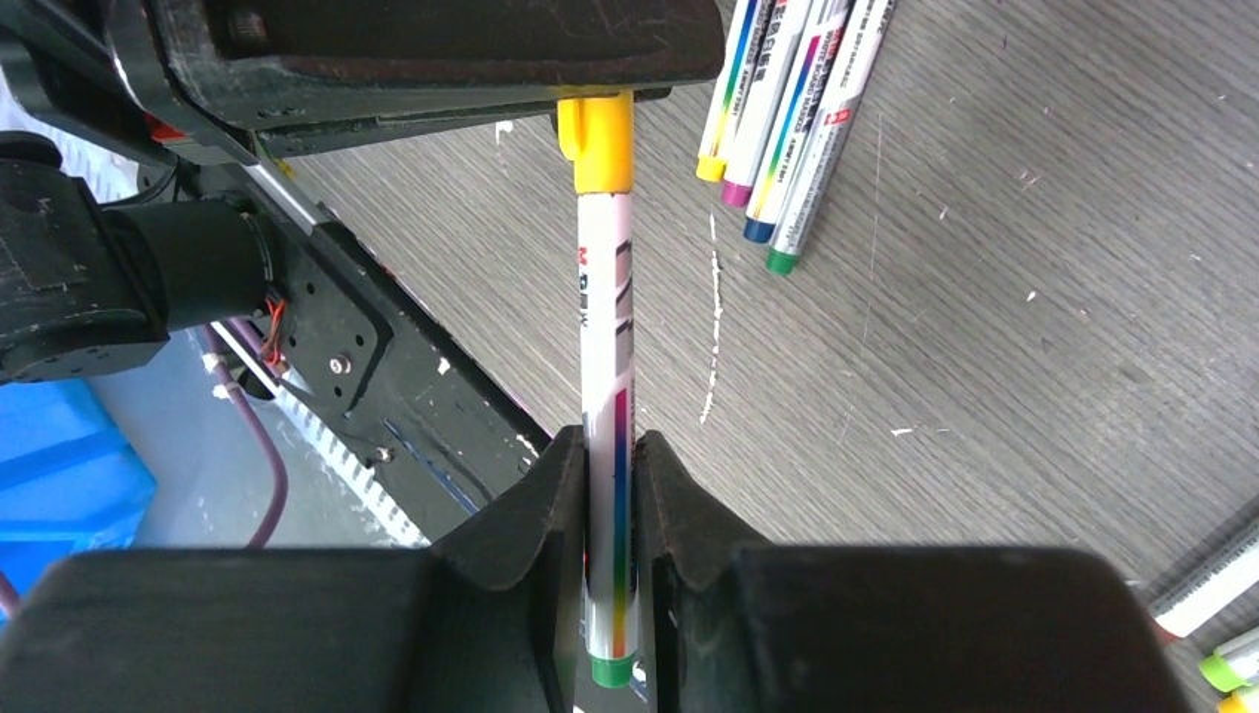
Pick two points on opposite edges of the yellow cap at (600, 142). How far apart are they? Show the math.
Actual size ≈ 1.3 cm
Edges: (560, 144), (632, 141)
Apparent size = √((632 − 560)² + (144 − 141)²) = 72 px
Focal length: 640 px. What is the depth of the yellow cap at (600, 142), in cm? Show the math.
Distance from the camera = focal length × actual size / apparent size = 640 × 1.3 / 72 = 11.6 cm
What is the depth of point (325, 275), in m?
0.32
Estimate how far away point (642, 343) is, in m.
0.26
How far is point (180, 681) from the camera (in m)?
0.03
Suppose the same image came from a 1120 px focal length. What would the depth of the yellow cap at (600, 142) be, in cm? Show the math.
Distance from the camera = focal length × actual size / apparent size = 1120 × 1.3 / 72 = 20.2 cm
